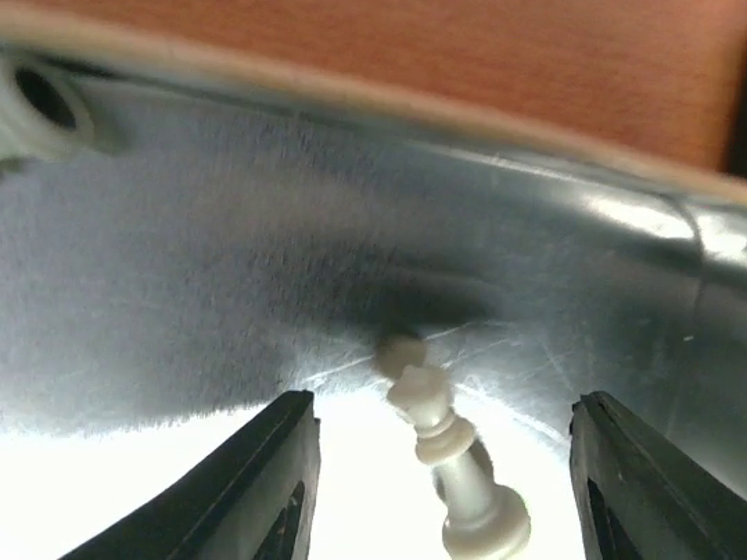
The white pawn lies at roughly 10 centimeters from the camera.
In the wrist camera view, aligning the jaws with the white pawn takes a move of 1 centimeter right and 2 centimeters down.
